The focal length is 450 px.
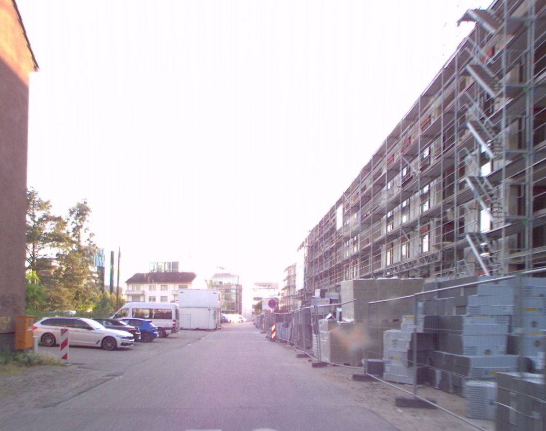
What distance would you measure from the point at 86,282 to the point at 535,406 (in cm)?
6685

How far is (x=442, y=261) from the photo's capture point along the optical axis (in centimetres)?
2022

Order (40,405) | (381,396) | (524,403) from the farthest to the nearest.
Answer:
(381,396), (40,405), (524,403)

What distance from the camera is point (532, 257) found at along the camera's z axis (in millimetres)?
15997

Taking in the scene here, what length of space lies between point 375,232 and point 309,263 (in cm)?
2313

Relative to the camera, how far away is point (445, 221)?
79.4 feet

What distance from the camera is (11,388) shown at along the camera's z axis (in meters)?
8.52

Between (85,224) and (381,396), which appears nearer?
(381,396)

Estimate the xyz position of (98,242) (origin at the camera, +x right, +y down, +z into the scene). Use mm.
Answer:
(-27012, 4171, 67725)

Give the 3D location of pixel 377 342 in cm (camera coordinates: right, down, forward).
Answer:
(346, 422, 1463)

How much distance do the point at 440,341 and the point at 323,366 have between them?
14.5ft

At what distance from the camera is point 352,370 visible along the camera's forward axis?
42.4ft

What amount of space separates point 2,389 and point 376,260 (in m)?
30.5

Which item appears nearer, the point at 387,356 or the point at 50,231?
the point at 387,356

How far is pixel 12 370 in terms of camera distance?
417 inches

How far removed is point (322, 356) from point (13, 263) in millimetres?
10258

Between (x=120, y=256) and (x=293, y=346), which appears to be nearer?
(x=293, y=346)

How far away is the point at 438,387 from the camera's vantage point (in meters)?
9.56

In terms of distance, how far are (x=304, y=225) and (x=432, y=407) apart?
2054 inches

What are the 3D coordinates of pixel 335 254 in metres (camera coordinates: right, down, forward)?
(6.85, 4.60, 50.91)

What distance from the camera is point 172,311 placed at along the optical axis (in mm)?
31934

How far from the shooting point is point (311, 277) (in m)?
58.2

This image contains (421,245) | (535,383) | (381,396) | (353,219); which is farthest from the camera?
(353,219)
